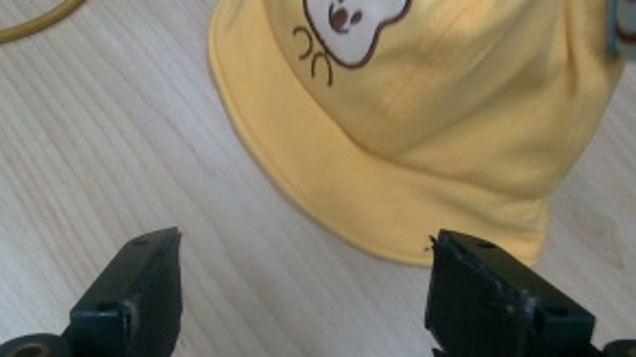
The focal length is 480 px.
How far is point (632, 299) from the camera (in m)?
0.256
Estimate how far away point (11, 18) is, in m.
0.235
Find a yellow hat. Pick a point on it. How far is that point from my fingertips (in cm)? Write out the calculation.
Where the fingertips would meet: at (295, 271), depth ≈ 11.2 cm
Yellow hat: at (414, 92), depth ≈ 17.8 cm
Forward = object depth - fingertip depth = 17.8 - 11.2 = 6.6 cm
Right of the fingertips ≈ 5.0 cm
Down from the fingertips ≈ -6.3 cm
Total distance = √(forward² + right² + down²) = √(6.6² + 5.0² + (-6.3)²) = 10.4 cm
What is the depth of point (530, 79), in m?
0.168
